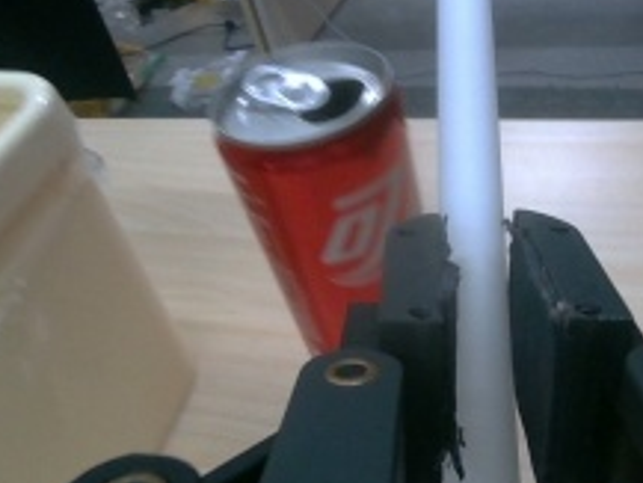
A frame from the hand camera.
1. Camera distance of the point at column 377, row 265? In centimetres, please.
Around 20.2 centimetres.
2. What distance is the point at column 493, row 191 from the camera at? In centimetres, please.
Around 10.2 centimetres.
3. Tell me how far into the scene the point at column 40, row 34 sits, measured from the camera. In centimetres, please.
155.0 centimetres, roughly.
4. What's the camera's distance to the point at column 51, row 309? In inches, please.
I'd say 9.0 inches.
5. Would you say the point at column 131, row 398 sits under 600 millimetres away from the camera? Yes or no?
Yes.
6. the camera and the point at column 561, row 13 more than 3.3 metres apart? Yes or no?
No.
